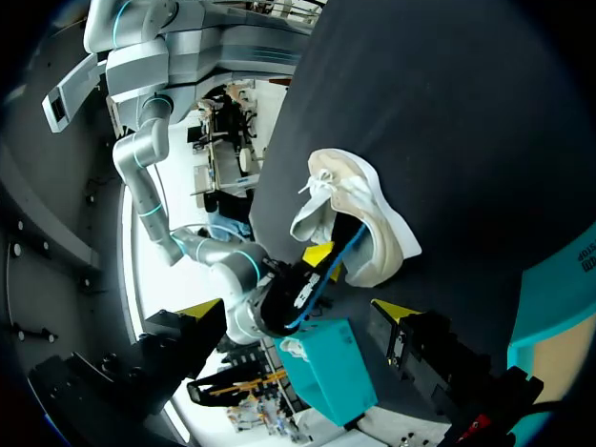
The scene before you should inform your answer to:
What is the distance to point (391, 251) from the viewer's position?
262 millimetres

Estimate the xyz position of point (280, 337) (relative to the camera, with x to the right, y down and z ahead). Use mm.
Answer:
(-26, 171, 267)

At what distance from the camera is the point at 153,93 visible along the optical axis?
485 millimetres

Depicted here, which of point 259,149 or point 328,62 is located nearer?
point 328,62

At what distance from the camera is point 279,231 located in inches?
31.11

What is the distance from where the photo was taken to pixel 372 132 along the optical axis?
310 mm

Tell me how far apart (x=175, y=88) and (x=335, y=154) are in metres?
0.667

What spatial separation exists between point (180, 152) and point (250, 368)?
4357 millimetres

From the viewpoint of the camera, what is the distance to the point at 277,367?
102.53 inches

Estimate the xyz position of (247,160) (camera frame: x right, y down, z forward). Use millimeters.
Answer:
(-669, -837, 2531)

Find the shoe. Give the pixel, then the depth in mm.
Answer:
[360,213], 276 mm

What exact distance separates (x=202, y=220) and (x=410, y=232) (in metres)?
3.624

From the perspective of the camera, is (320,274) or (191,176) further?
(191,176)

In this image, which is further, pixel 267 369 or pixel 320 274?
pixel 267 369

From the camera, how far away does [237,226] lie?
245.1 centimetres

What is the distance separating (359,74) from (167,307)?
3.501 metres

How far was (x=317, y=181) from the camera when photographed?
317mm

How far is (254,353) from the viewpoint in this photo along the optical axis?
2.297 meters
